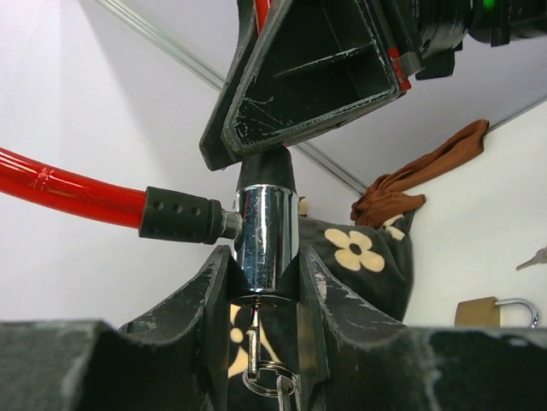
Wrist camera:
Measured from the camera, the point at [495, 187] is 58.7 cm away.
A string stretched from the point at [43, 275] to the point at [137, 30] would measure 60.5 cm.
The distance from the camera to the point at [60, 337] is 3.4 cm.
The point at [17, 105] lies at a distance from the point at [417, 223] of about 79.3 cm.
